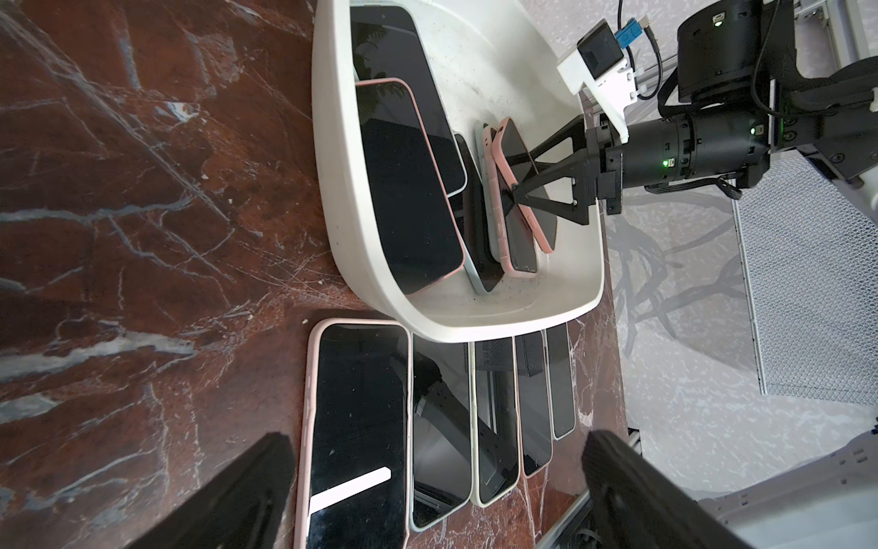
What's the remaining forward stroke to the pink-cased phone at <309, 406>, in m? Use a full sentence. Measured along the approach axis, the fingertips are short of the pink-cased phone at <309, 406> by 0.07 m.
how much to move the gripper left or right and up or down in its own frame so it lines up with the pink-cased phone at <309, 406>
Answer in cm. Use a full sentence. To center the pink-cased phone at <309, 406> on the tool axis, the gripper moves 8 cm to the left and 6 cm down.
